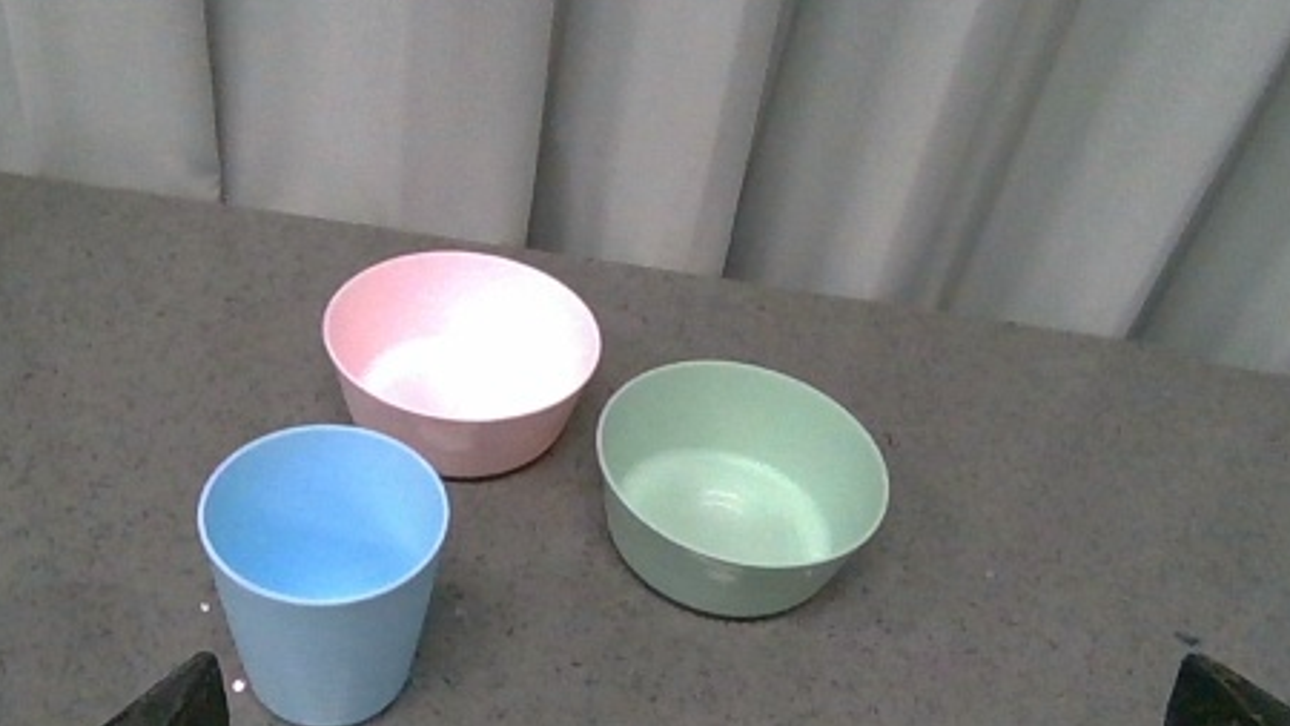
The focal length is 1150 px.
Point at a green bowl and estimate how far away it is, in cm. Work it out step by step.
Pixel: (743, 480)
Endpoints: (606, 489), (887, 489)
Apparent size = 887 - 606 = 281 px
True size: about 11.4 cm
Distance from the camera = focal length * true size / apparent size = 1150 * 11.4 / 281 = 46.7 cm
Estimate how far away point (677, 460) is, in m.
0.508
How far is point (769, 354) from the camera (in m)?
0.596
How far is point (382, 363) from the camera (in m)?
0.528
